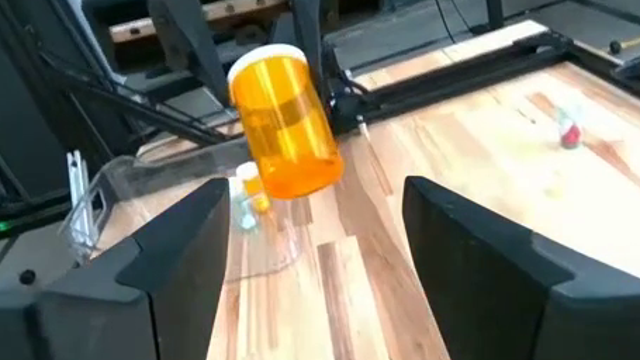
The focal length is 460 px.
depth check: moving the white cap located at (244, 172) to the orange medicine bottle located at (290, 138), does it go closer to the camera or farther from it?
closer

Does the orange medicine bottle located at (290, 138) have a width smaller than 1.8 cm?
No.

Along the camera's depth axis, is the orange medicine bottle located at (290, 138) closer or farther than the small bottle located at (259, 207)?
closer

